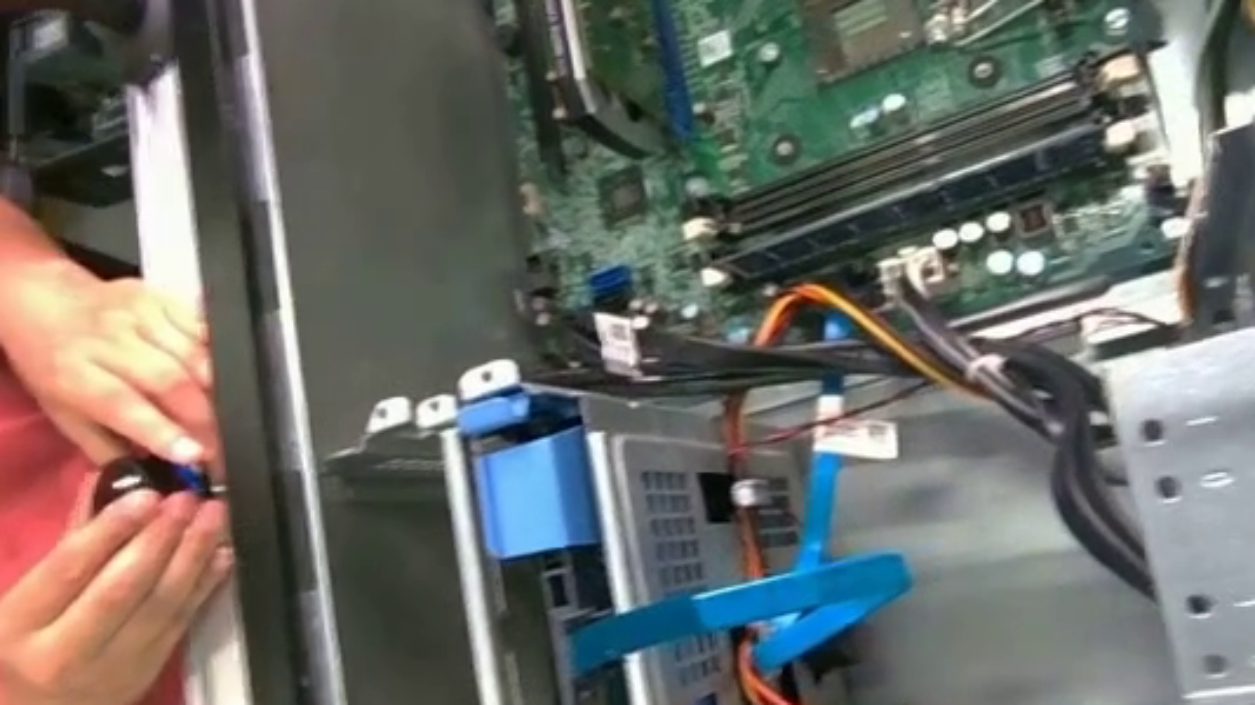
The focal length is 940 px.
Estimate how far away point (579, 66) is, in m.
0.314
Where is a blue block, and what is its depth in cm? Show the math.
Position in the image: (534, 482)
Edge pixels: (481, 504), (590, 485)
Size in pixels = sqrt((590 - 481)**2 + (504 - 485)**2) = 111 px
Actual size ~ 2.7 cm
Distance from the camera = focal length * actual size / size in pixels = 940 * 2.7 / 111 = 22.9 cm
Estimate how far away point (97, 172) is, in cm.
188.5
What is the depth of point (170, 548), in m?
0.471
